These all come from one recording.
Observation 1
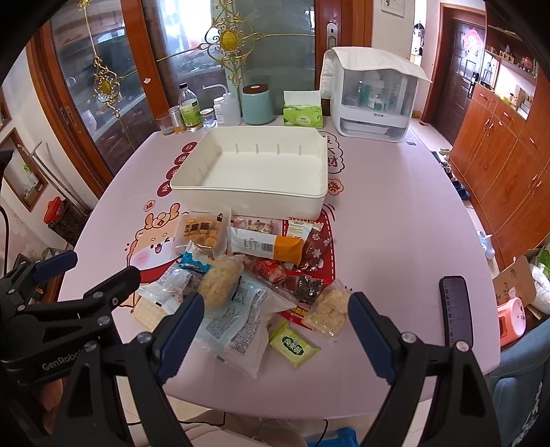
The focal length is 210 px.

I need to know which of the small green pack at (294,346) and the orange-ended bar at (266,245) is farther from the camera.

Farther: the orange-ended bar

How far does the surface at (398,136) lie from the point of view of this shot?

Looks like 559 millimetres.

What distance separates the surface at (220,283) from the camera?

Depth: 299 millimetres.

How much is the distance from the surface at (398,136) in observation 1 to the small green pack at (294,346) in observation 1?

Close to 686 millimetres.

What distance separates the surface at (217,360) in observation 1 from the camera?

That's 281 millimetres.

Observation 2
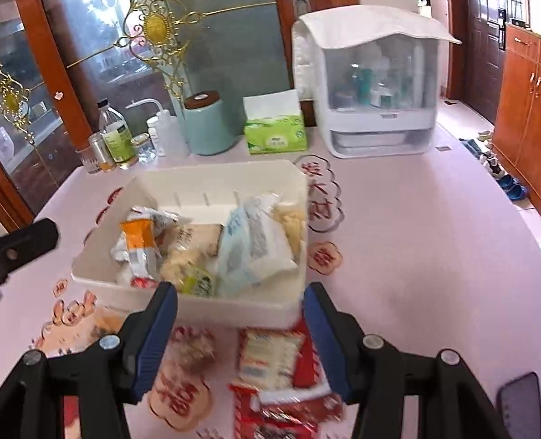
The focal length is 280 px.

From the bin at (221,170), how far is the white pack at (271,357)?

Somewhere around 297 millimetres.

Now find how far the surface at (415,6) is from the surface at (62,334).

Around 986 millimetres, point to point.

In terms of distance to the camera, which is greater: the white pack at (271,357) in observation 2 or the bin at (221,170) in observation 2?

The bin, I'd say.

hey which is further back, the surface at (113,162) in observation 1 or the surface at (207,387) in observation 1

The more distant is the surface at (113,162) in observation 1.

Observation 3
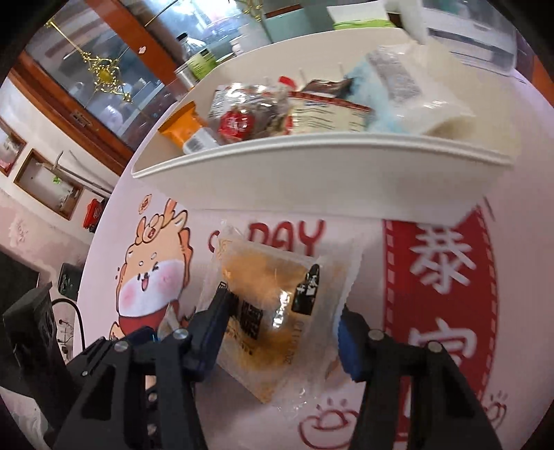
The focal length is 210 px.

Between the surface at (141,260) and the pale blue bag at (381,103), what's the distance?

Somewhere around 331 millimetres.

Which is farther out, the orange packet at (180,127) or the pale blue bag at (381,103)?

It's the orange packet.

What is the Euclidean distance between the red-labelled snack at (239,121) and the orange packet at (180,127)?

Roughly 69 millimetres.

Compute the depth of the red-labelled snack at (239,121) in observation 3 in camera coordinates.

Close to 198 millimetres.

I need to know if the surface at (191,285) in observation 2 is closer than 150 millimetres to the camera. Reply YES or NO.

NO

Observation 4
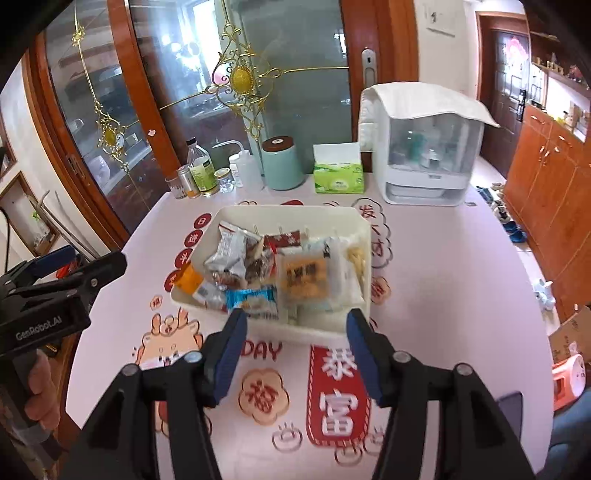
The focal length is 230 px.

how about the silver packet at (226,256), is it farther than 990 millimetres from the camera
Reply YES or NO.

NO

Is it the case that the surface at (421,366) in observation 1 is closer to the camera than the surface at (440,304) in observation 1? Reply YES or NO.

YES

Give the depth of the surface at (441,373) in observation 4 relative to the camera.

64 millimetres or so.

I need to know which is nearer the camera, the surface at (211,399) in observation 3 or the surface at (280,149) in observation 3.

The surface at (280,149) in observation 3.

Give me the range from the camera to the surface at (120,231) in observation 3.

323 millimetres, roughly.

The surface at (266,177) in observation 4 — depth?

The camera is 619 millimetres from the surface at (266,177) in observation 4.

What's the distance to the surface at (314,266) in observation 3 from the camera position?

Estimated at 105 millimetres.

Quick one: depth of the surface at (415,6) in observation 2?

The depth is 452 millimetres.

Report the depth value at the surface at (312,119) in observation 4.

About 573 millimetres.

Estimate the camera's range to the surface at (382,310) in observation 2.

319 millimetres.

